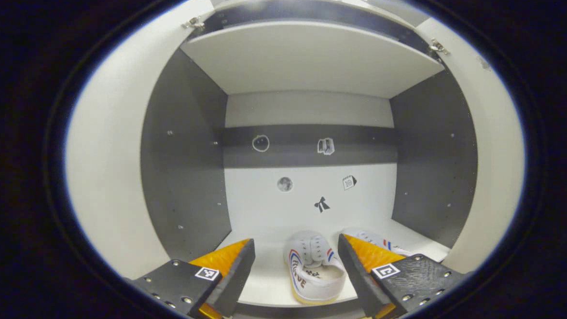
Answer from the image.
[request] For my depth test, please say which of point 326,194 and point 163,163 is the farther object.
[reply] Comparing point 163,163 and point 326,194, the more distant object is point 326,194.
[request] Point 292,263 or point 366,143: which one is farther away from the camera?
[reply] Out of point 292,263 and point 366,143, the one further from the camera is point 366,143.
[request] Which of these two is further from the camera: point 352,256, point 343,82?
[reply] Between point 352,256 and point 343,82, the greater distance from the camera belongs to point 343,82.
[request] Estimate the camera's range to point 399,189. No need to be exact.
[reply] Point 399,189 lies at roughly 38cm from the camera.
